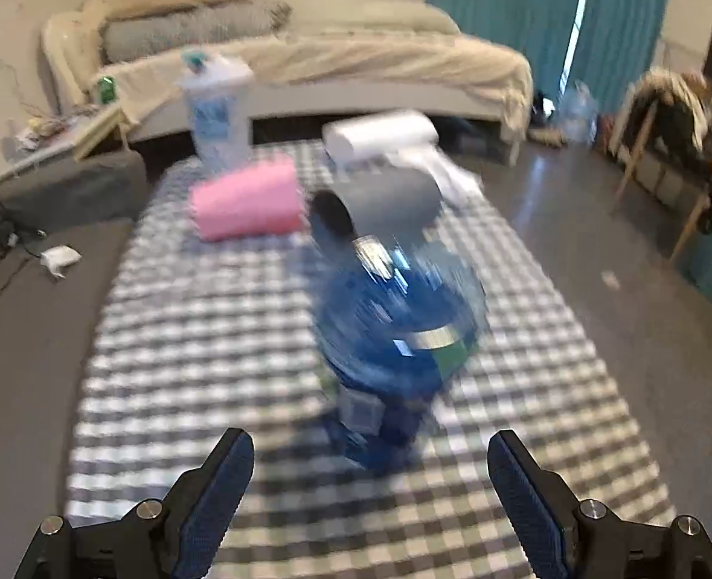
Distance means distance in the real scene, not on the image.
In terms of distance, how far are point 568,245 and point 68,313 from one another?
5.071ft

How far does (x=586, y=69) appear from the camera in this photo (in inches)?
101.53

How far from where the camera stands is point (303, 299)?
0.282 metres

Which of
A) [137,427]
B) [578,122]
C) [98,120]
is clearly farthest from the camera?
[578,122]

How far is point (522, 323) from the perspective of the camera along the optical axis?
10.74 inches

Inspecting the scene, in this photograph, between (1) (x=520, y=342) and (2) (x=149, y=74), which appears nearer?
(1) (x=520, y=342)

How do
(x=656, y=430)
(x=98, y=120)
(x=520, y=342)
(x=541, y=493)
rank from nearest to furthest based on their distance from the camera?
(x=541, y=493) < (x=520, y=342) < (x=656, y=430) < (x=98, y=120)

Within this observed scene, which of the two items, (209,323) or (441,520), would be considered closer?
(441,520)

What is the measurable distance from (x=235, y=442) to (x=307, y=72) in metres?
1.558

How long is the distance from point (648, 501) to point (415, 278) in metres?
0.222

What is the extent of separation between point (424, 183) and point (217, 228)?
0.185 metres

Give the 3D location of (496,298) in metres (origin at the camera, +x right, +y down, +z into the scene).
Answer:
(0.116, 0.005, 0.293)

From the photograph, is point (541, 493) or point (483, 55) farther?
point (483, 55)

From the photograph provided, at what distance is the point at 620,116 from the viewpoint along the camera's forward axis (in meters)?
1.946

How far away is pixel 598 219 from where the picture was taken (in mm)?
1455

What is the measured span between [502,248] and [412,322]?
24.7 cm

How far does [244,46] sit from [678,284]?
6.745 feet

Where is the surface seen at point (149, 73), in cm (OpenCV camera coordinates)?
(-83.7, -91.0, 115.9)

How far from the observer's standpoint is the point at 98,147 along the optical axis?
1.034 meters

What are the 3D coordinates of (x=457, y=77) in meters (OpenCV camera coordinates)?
(0.431, -0.953, 1.414)

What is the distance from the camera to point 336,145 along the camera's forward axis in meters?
0.451

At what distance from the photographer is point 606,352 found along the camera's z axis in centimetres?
88.9

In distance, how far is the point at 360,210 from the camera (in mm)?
271
